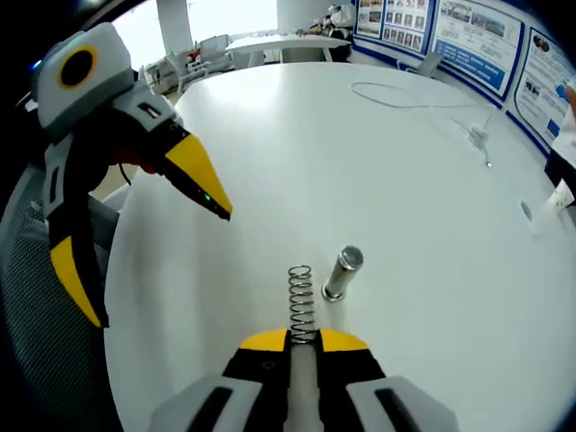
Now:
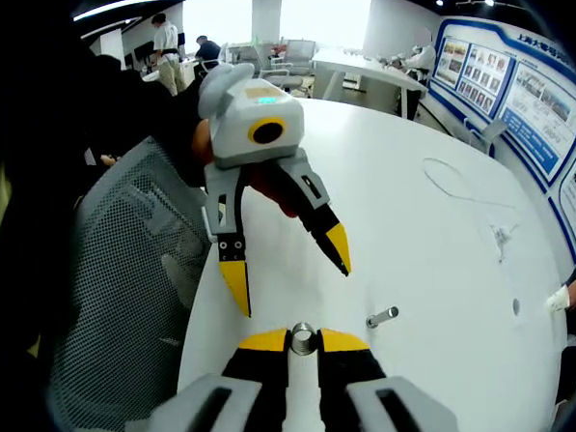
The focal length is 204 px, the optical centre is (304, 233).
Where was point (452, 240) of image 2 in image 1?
[417, 147]
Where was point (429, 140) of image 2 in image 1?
[357, 71]
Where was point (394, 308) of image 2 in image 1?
[350, 250]
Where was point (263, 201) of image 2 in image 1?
[155, 179]
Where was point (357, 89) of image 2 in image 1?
hidden
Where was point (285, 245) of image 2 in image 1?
[179, 219]
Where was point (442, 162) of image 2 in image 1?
[377, 84]
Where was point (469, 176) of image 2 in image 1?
[413, 91]
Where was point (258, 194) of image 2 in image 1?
[152, 176]
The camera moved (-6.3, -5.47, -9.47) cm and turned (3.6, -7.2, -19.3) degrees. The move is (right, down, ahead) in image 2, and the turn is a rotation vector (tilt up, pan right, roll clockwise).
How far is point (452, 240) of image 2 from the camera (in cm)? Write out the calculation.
Same point in image 1: (417, 147)
Lens distortion: too large to triangulate
Estimated depth ≈ 31.0 cm
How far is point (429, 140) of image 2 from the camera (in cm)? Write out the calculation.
Same point in image 1: (357, 71)
Lens distortion: too large to triangulate
Estimated depth ≈ 53.9 cm
